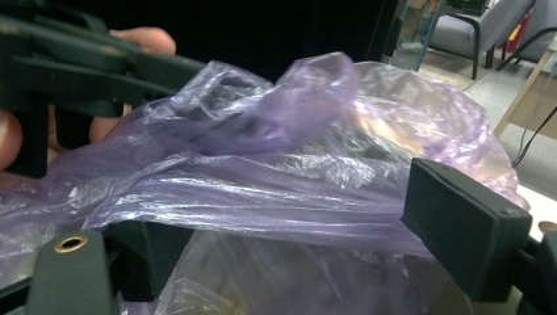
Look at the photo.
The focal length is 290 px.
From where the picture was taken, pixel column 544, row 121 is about 1.30 meters away.
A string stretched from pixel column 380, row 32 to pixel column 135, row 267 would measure 1.63 meters.
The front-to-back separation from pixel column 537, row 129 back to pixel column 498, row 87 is 1.35 meters.
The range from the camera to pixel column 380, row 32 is 1.45 meters.
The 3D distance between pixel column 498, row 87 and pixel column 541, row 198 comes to 2.87 meters.
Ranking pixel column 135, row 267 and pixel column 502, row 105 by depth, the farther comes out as pixel column 502, row 105.
